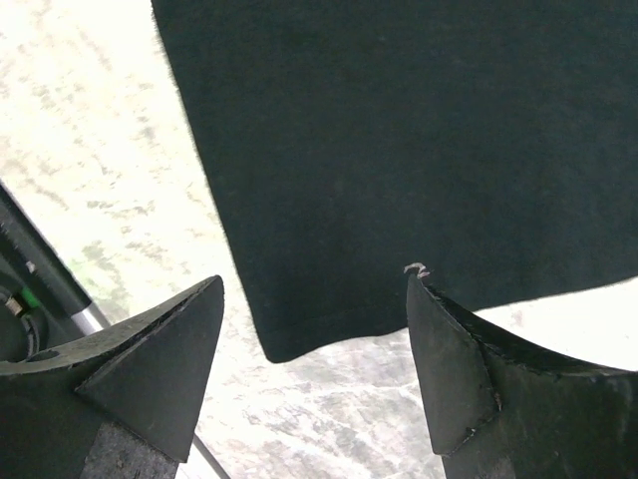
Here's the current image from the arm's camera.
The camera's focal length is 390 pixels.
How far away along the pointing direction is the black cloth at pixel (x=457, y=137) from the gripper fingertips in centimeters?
7.2
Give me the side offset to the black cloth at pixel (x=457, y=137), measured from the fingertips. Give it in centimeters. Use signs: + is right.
6.5
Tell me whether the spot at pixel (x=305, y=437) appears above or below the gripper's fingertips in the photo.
below
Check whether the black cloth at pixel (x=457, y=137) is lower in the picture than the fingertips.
no
